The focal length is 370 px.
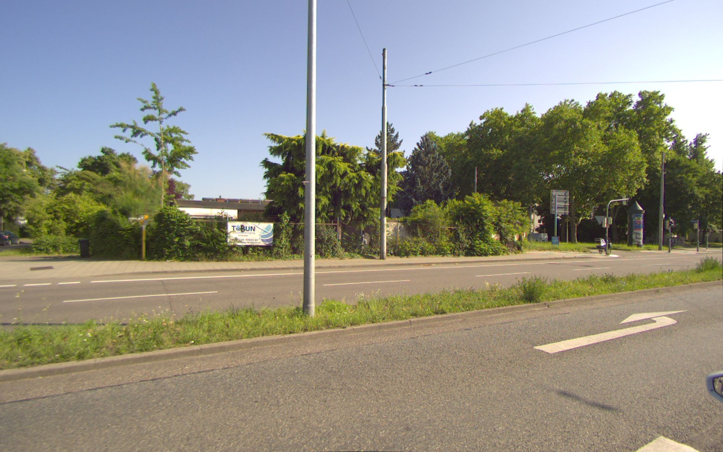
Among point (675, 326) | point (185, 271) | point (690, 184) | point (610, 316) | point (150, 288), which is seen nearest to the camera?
point (675, 326)

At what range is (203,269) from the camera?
14.1m

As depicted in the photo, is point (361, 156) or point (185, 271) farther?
point (361, 156)

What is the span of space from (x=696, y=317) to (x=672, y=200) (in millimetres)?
67735

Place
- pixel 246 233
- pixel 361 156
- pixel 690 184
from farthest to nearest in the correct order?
pixel 690 184, pixel 361 156, pixel 246 233

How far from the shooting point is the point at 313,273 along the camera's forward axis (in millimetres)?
13202

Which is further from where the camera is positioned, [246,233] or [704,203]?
[704,203]

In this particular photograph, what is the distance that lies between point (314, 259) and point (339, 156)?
4896 mm

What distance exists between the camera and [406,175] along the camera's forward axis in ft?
173

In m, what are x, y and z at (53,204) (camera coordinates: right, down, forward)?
(-20.03, -1.49, 23.88)

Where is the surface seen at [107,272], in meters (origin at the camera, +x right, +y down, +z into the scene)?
(-8.75, 1.42, 12.62)

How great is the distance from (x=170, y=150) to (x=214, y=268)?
19083mm

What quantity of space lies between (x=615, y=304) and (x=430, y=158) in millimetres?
45586

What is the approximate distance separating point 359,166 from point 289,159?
3874 mm

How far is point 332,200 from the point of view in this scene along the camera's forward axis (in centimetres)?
2164

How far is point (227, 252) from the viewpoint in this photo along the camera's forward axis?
16.5 meters

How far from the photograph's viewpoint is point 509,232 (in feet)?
90.9

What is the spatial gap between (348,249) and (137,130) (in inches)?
802

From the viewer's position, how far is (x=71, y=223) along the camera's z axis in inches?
956

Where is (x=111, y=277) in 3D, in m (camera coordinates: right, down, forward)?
(-7.84, 1.45, 11.50)

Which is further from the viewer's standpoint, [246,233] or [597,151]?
[597,151]

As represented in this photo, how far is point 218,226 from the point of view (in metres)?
17.5

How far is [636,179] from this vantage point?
5899 cm
